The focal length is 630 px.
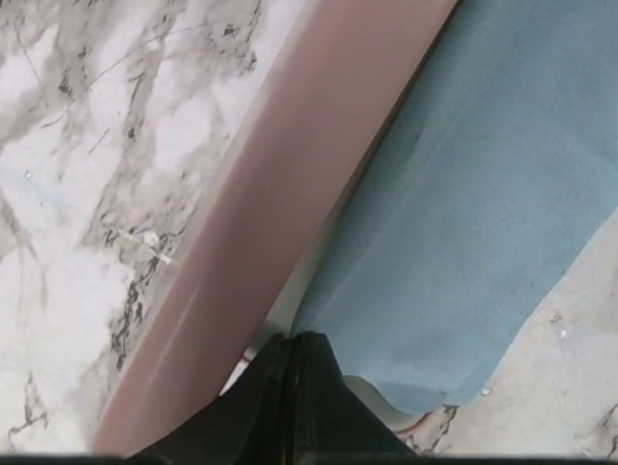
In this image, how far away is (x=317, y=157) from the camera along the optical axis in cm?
9.5

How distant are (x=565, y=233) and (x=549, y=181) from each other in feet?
0.050

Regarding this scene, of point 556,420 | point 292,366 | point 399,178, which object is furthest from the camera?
point 556,420

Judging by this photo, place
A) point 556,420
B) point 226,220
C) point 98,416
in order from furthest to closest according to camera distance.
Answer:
point 98,416 → point 556,420 → point 226,220

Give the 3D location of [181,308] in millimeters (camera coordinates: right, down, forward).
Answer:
(-21, 12, 103)

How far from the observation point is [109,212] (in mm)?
186

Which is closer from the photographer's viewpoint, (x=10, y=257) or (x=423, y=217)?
(x=423, y=217)

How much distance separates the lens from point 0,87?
0.181 meters

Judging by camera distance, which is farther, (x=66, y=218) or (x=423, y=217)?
(x=66, y=218)

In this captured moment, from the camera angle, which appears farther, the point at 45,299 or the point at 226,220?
the point at 45,299

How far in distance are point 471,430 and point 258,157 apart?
13.0 centimetres

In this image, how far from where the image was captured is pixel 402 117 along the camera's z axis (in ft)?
0.462

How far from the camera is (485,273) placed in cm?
16.5

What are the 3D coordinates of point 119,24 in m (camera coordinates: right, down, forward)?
(-0.051, -0.055, 0.171)

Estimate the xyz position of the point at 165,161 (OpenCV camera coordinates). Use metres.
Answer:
(-0.040, -0.020, 0.179)

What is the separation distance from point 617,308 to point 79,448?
176mm

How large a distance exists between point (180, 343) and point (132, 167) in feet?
0.295

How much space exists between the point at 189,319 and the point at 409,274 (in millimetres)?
75

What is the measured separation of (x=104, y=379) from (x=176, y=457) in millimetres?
137

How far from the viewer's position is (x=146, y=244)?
0.187m

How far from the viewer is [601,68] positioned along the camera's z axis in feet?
0.489

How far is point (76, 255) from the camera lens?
0.191 m

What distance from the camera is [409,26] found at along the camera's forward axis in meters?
0.089
